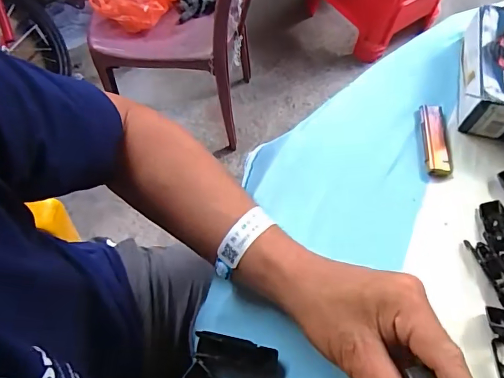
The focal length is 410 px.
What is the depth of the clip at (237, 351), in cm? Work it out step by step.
Edge pixels: (196, 344), (278, 364)
True size ≈ 6.8 cm
Size in the image = √((278 - 196)² + (364 - 344)²) = 84 px
Distance = focal length × true size / size in the image = 410 × 6.8 / 84 = 33.2 cm
